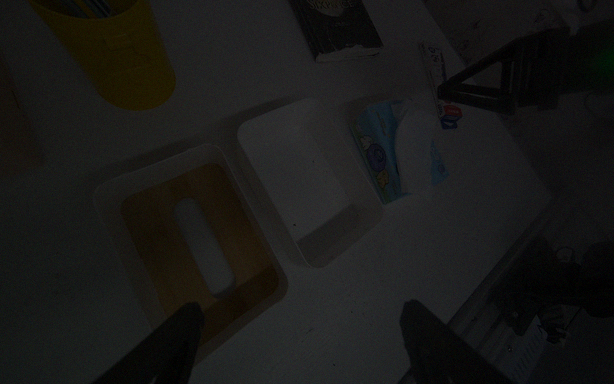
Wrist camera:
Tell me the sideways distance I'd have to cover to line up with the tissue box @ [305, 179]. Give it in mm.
right 4 mm
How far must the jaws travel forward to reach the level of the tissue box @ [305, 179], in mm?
226 mm
